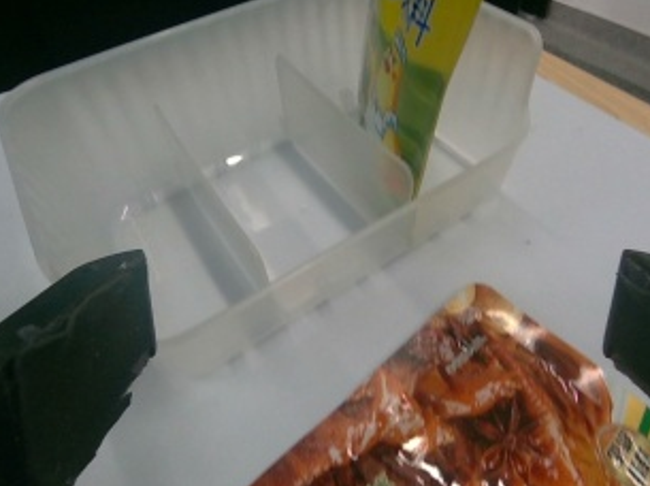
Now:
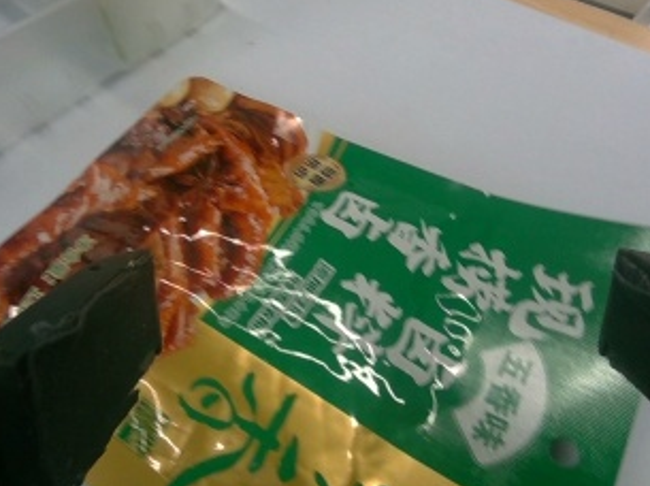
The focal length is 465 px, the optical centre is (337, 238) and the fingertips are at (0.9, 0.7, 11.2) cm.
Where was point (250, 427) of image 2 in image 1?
out of view
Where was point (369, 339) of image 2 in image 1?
out of view
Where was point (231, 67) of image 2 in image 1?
[509, 270]
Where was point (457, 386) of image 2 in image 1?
out of view
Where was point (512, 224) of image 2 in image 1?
out of view
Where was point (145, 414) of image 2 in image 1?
out of view
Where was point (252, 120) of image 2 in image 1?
[545, 356]
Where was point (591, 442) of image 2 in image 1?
out of view
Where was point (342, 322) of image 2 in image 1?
out of view
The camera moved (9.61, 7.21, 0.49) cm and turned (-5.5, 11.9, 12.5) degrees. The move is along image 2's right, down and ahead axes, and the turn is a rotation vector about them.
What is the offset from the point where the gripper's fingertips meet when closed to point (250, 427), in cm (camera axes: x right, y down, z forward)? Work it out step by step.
Same point in image 1: out of view, so can't triangulate
Estimated depth ≈ 14.3 cm
Right of the camera = (x - centre x) * depth / focal length = (250 - 337) * 14.3 / 465 = -2.7 cm
Down from the camera = (y - centre y) * depth / focal length = (427 - 238) * 14.3 / 465 = 5.8 cm
Offset = (right, down, depth) - fingertips = (-2.7, 5.8, 14.3) - (0.9, 0.7, 11.2) = (-3.6, 5.1, 3.1) cm
Would closing now pinch that exact spot? no
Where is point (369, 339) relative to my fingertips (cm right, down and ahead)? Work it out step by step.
Same point in image 1: out of view, so can't triangulate
Estimated depth ≈ 15.6 cm
Right of the camera = (x - centre x) * depth / focal length = (369 - 337) * 15.6 / 465 = 1.1 cm
Down from the camera = (y - centre y) * depth / focal length = (339 - 238) * 15.6 / 465 = 3.4 cm
Offset = (right, down, depth) - fingertips = (1.1, 3.4, 15.6) - (0.9, 0.7, 11.2) = (0.2, 2.7, 4.4) cm
Would closing now pinch that exact spot? no
